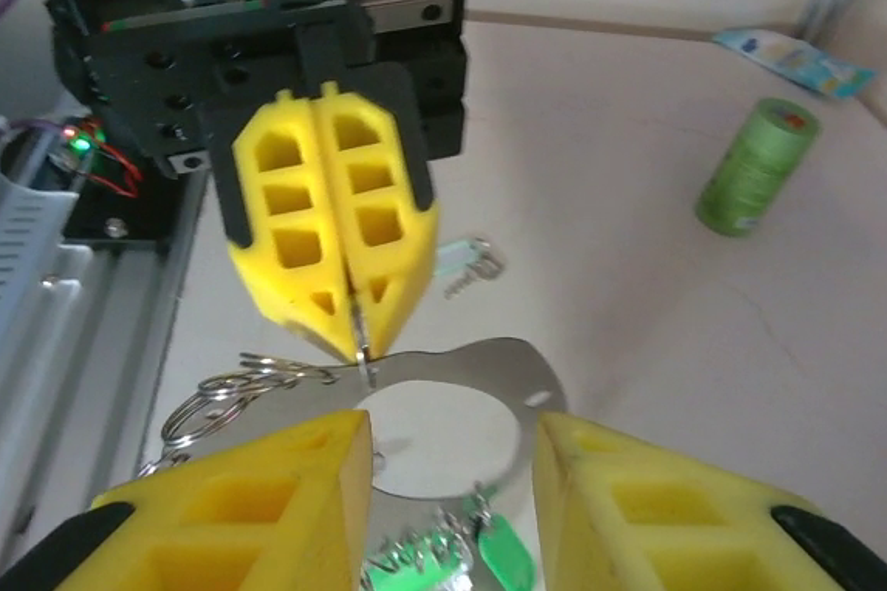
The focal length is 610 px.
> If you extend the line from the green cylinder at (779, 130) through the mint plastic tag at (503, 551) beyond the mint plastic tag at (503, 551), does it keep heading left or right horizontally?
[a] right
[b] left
[b]
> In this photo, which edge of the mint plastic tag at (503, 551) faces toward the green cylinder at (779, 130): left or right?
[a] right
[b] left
[a]
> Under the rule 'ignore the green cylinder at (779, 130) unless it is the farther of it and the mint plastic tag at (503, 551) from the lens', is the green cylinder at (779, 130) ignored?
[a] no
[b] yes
[a]
